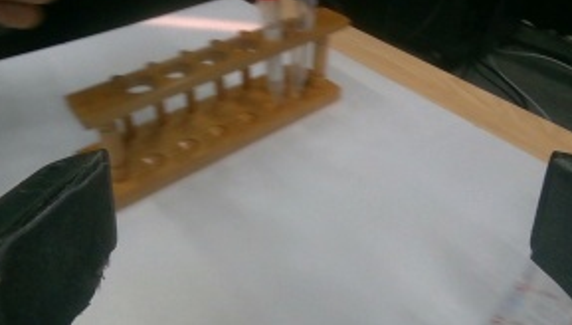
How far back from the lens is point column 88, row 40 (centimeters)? 51.2 cm
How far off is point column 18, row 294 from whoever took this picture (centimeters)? 6.1 cm
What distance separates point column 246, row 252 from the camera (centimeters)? 29.4 cm
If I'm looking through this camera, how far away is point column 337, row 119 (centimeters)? 40.8 cm
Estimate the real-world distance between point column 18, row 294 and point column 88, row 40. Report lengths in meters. 0.522 m
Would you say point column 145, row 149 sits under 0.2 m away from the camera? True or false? false
